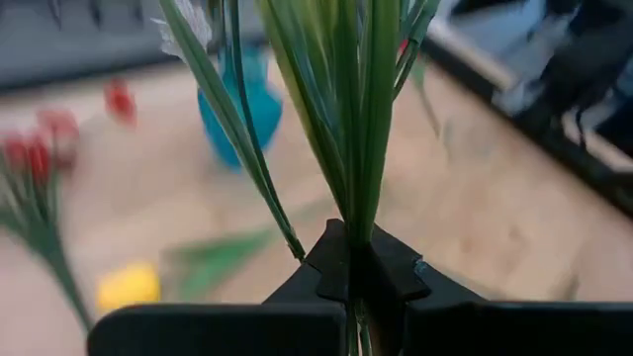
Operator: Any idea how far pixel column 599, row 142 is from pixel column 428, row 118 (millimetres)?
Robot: roughly 376 mm
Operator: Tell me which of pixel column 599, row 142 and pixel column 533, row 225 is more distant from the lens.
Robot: Pixel column 599, row 142 is deeper.
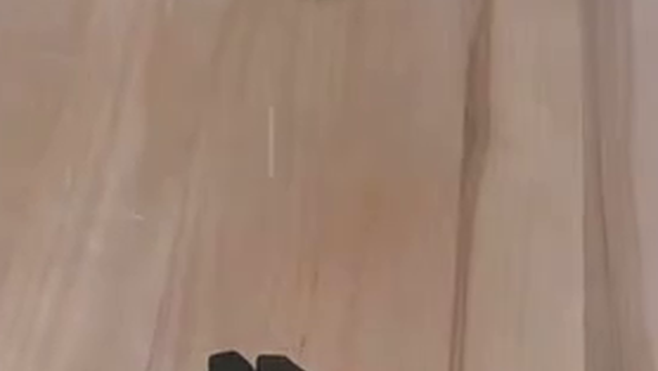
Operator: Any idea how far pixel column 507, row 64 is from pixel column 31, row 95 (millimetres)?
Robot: roughly 180 mm
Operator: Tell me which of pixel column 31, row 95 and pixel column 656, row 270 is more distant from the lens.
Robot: Pixel column 656, row 270 is deeper.
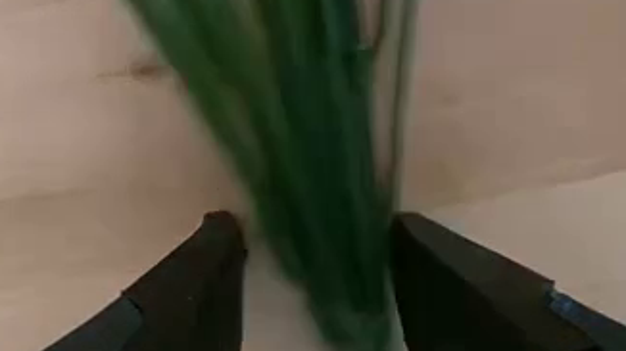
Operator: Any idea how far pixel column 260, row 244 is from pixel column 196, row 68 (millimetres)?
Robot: roughly 33 mm
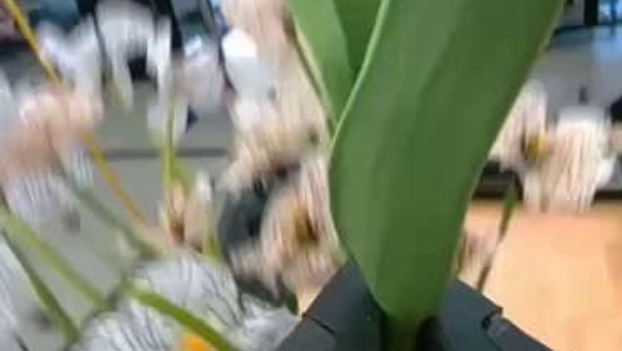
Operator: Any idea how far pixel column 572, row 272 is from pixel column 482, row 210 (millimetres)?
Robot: roughly 140 mm
